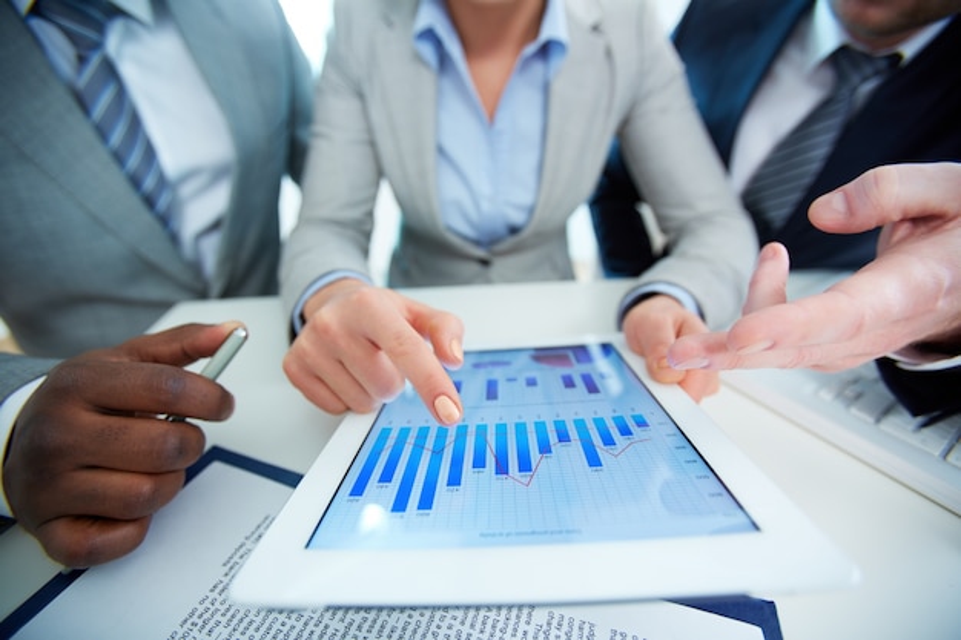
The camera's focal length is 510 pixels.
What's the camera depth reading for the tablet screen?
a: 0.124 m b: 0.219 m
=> b
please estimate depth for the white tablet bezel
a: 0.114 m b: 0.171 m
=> b
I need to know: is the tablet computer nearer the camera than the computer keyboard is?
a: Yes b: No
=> a
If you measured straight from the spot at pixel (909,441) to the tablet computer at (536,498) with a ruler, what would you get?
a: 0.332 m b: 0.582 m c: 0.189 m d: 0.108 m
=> c
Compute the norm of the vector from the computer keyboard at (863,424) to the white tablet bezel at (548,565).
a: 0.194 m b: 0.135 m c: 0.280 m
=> a
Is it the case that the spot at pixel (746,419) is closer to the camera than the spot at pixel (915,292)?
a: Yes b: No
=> b
